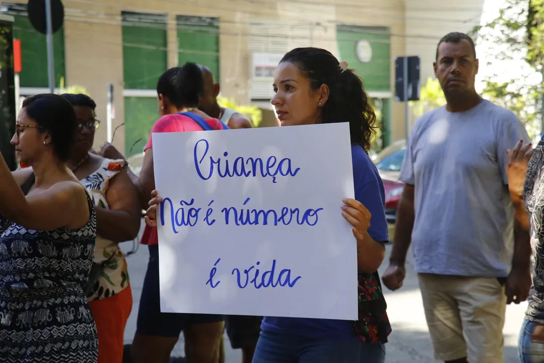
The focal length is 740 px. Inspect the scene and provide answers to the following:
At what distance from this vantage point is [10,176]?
2.36 metres

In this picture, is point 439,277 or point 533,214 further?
point 439,277

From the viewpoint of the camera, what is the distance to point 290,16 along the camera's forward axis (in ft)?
105

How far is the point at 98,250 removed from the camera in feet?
10.8

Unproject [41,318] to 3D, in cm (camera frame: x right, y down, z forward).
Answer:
(-84, 50, 270)

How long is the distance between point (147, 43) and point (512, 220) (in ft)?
87.4

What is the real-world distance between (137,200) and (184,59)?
27.0 metres

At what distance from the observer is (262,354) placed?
8.16 ft

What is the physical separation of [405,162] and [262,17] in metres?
28.2

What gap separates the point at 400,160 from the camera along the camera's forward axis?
41.5 ft

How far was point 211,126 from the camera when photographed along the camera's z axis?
3865mm

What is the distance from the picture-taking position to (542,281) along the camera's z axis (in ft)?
8.23

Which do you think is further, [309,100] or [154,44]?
[154,44]

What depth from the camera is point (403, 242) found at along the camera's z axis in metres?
4.09

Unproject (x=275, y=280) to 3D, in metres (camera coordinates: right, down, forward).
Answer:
(0.01, 0.31, 2.34)

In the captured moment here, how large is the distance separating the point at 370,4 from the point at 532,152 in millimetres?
31871

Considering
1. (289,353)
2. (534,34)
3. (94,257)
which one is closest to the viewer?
(289,353)

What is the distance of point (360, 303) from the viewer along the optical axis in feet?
7.74

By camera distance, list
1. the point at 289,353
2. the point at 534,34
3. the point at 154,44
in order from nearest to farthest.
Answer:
the point at 289,353 → the point at 534,34 → the point at 154,44

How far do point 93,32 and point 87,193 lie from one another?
85.9 feet

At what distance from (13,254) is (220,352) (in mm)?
2280

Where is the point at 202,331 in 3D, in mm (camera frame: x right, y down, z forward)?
(-395, 851, 4184)

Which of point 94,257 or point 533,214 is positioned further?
point 94,257
